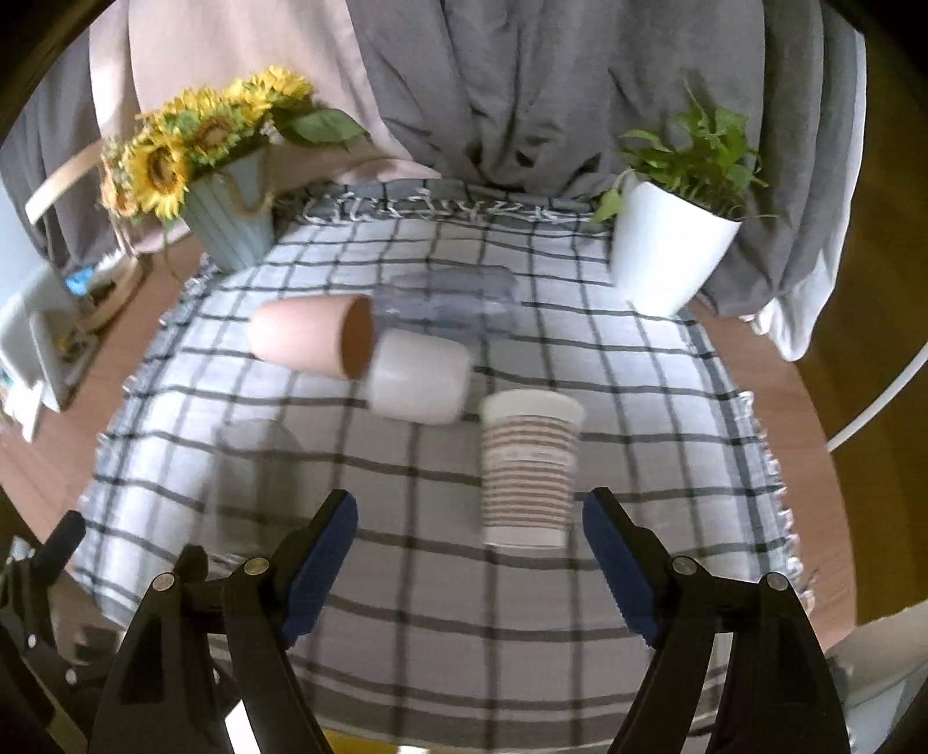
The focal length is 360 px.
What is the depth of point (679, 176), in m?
0.274
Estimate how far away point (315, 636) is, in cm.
18.5
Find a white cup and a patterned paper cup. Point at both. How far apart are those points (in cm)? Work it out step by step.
White cup: at (420, 375), depth ≈ 24.1 cm
Patterned paper cup: at (529, 428), depth ≈ 21.4 cm
Gap across the image ≈ 7.7 cm
Depth gap = 24.1 - 21.4 = 2.7 cm
Total distance = sqrt(gap across the image^2 + depth gap^2) = sqrt(7.7^2 + 2.7^2) = 8.2 cm
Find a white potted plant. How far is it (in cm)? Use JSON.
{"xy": [681, 210], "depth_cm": 26.0}
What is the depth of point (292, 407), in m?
0.285
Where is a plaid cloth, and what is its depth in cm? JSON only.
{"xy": [446, 640], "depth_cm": 19.3}
